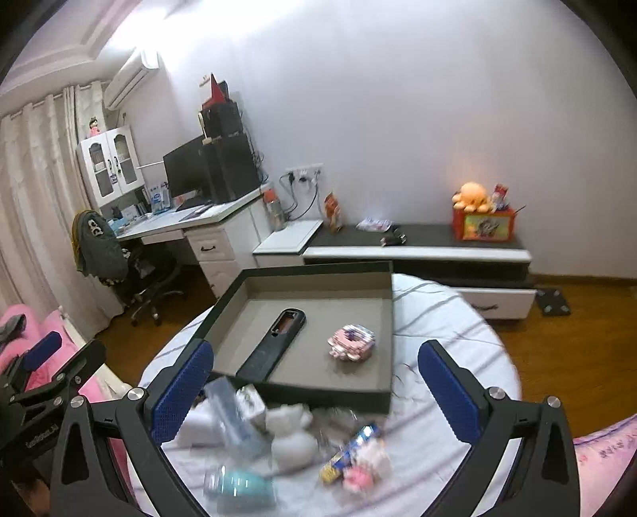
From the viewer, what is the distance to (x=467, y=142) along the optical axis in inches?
38.08

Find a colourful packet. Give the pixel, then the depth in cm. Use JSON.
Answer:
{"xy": [350, 449], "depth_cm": 19.1}

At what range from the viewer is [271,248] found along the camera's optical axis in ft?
4.41

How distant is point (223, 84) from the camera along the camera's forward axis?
3.481ft

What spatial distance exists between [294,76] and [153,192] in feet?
5.56

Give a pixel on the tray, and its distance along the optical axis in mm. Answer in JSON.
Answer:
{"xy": [318, 268], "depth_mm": 427}

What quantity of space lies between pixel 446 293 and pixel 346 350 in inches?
8.07

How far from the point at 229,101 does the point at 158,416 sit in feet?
5.14

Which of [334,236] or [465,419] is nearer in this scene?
[465,419]

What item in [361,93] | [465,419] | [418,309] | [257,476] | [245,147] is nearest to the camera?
[465,419]

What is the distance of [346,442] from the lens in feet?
0.67

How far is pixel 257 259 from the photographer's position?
1.38m

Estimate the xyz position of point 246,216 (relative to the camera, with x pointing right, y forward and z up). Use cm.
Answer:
(-37.9, 131.5, 31.4)

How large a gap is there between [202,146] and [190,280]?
142.6 cm

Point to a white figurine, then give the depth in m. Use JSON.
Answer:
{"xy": [290, 433], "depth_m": 0.203}

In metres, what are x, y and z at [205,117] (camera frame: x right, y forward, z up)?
(-0.607, 1.073, 0.864)

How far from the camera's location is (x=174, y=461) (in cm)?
20.0

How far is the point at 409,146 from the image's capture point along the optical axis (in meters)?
1.11

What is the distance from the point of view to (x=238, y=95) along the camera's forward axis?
3.969ft

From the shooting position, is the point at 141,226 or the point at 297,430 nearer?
the point at 297,430
